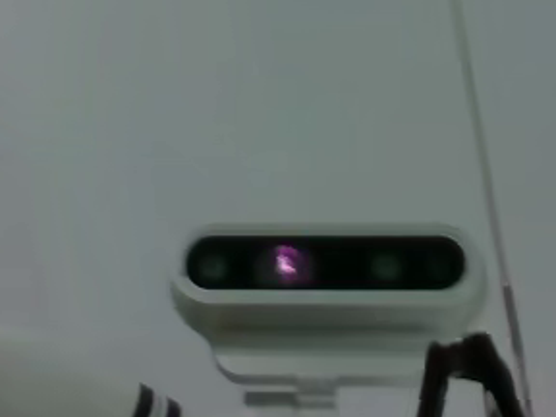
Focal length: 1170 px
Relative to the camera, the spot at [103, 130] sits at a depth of 79.3 centimeters.
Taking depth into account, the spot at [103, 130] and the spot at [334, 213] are 16.7 centimeters apart.
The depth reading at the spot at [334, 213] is 78.3 centimeters.
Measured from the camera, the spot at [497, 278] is 77.9 centimeters away.
